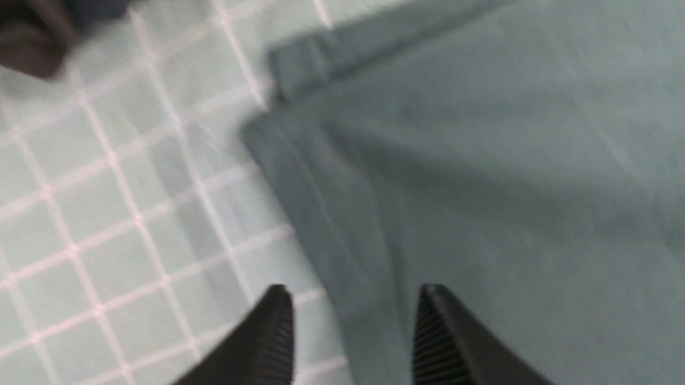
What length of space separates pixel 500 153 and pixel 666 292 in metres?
0.10

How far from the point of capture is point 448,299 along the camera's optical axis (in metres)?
0.10

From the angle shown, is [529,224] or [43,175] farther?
[43,175]

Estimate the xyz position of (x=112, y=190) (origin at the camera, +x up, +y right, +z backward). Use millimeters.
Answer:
(5, -129, -269)

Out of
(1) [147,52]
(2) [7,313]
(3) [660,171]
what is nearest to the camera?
(3) [660,171]

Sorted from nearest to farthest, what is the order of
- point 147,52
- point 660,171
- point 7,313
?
point 660,171 < point 147,52 < point 7,313

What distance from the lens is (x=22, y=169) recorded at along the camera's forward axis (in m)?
0.28

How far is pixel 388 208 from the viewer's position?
23.6 cm

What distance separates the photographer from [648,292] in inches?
8.66

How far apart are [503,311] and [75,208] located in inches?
9.35

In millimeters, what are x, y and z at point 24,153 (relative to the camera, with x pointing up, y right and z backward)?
(26, -184, -278)

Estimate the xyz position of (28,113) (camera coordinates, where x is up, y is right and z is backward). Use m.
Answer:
(0.048, -0.180, -0.275)

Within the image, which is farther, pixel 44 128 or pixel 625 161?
pixel 44 128

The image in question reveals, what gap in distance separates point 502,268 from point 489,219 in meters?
0.02

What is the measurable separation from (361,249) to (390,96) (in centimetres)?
7.7

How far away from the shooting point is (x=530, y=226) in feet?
0.74

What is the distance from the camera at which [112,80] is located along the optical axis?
26.3 cm

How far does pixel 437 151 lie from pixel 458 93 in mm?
28

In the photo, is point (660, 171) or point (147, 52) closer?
point (660, 171)

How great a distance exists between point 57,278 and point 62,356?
48mm

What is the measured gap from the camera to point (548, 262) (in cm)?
22.6

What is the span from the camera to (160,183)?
262 mm

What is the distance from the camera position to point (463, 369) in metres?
0.08
